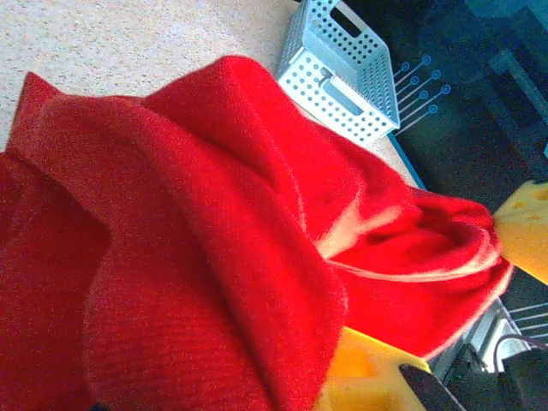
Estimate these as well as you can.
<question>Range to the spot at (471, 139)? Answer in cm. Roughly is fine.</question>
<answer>About 65 cm.</answer>
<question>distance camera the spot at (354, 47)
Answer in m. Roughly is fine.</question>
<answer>About 0.71 m.</answer>
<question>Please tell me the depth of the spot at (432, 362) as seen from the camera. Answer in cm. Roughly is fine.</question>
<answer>About 44 cm.</answer>
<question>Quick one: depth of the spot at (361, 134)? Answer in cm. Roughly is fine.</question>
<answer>About 56 cm.</answer>
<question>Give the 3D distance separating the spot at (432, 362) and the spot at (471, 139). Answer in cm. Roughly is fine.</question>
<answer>About 43 cm.</answer>
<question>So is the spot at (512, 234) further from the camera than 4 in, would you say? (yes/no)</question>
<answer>Yes.</answer>
